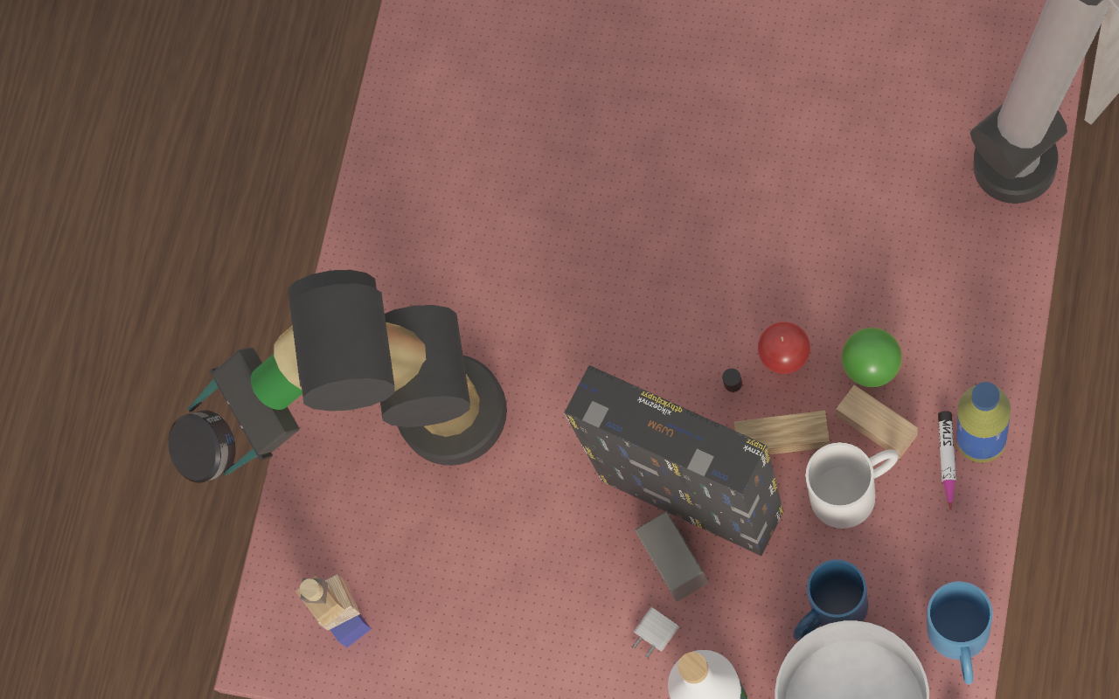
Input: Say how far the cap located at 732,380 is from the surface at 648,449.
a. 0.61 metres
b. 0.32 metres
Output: b. 0.32 metres
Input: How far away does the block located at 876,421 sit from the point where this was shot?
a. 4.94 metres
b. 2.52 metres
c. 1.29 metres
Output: b. 2.52 metres
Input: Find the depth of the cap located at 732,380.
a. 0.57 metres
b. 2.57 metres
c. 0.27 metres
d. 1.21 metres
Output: b. 2.57 metres
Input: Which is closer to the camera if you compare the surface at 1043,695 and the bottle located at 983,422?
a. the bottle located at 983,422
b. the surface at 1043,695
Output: a. the bottle located at 983,422
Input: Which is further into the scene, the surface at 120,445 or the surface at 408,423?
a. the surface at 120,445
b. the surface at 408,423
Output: a. the surface at 120,445
